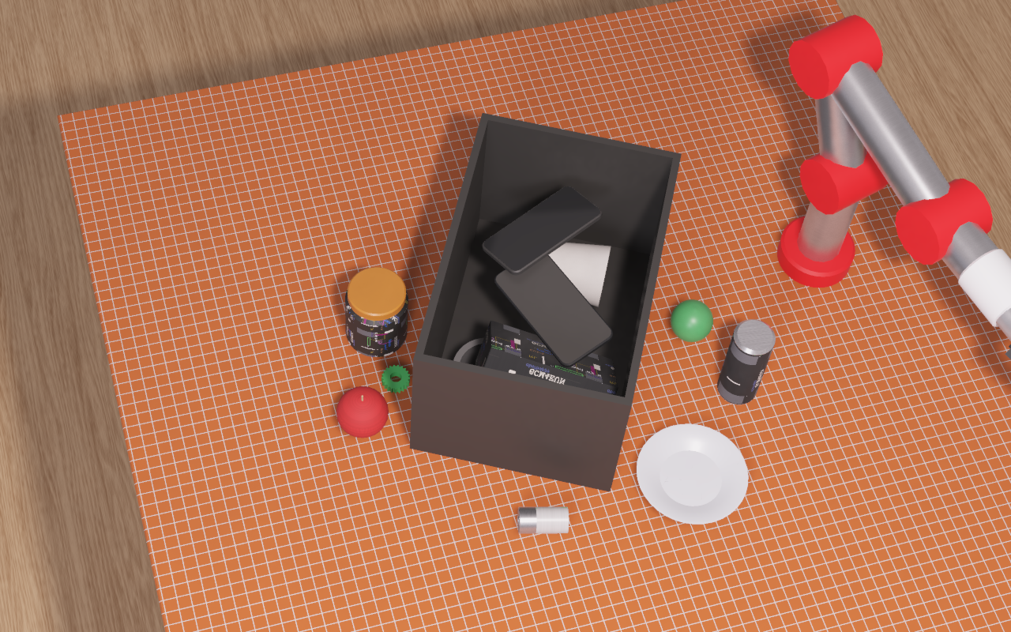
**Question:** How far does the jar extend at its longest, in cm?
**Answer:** 12 centimeters

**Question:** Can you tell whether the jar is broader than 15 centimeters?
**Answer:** no

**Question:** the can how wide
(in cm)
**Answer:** 5 centimeters

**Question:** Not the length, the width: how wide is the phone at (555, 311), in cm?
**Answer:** 8 centimeters

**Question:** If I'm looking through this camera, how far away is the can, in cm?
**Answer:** 222 centimeters

